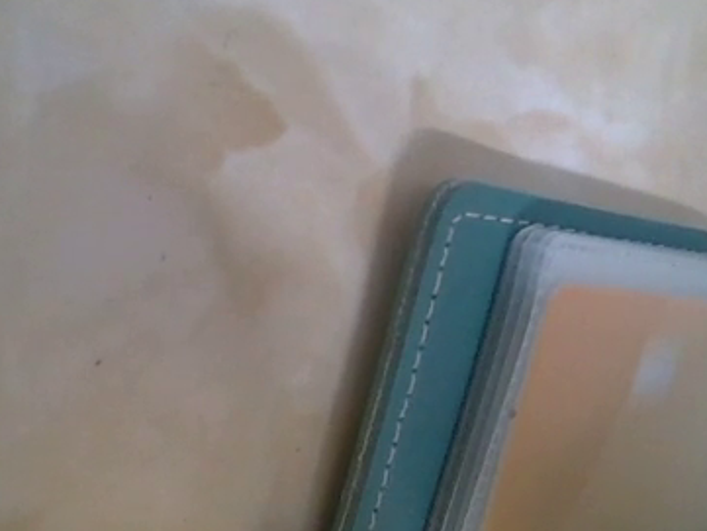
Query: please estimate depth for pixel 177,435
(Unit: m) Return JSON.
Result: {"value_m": 0.079}
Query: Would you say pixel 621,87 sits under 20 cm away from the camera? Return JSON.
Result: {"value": true}
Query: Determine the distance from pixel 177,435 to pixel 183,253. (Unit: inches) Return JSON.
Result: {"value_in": 0.8}
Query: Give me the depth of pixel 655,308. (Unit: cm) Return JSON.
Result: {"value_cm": 10.4}
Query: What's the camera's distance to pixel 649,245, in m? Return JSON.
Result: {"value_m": 0.108}
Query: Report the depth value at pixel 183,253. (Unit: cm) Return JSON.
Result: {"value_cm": 7.5}
